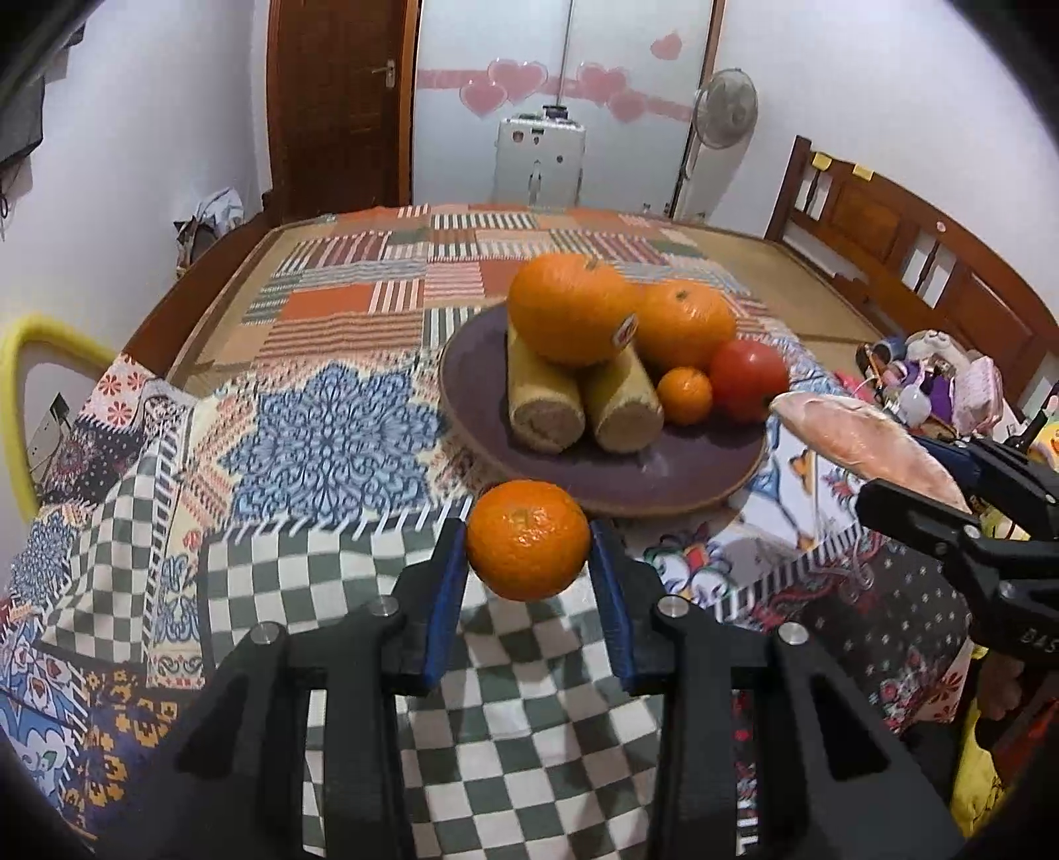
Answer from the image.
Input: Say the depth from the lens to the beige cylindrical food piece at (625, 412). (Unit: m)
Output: approx. 0.187m
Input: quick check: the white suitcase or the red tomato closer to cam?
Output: the red tomato
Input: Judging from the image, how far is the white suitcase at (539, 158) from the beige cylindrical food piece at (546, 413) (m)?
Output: approx. 1.650m
